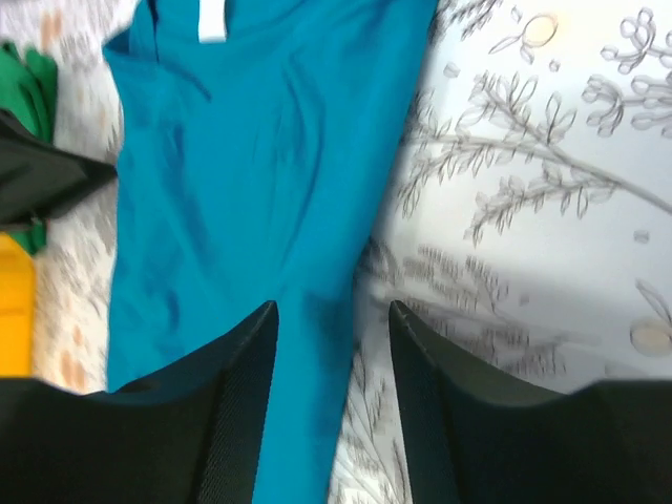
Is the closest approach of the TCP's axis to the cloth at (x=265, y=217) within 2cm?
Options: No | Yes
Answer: No
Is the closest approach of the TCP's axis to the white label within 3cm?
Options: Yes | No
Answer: No
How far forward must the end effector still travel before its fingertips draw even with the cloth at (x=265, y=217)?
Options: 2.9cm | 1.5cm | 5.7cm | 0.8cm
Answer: 5.7cm
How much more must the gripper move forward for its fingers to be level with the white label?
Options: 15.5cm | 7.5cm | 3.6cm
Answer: 15.5cm
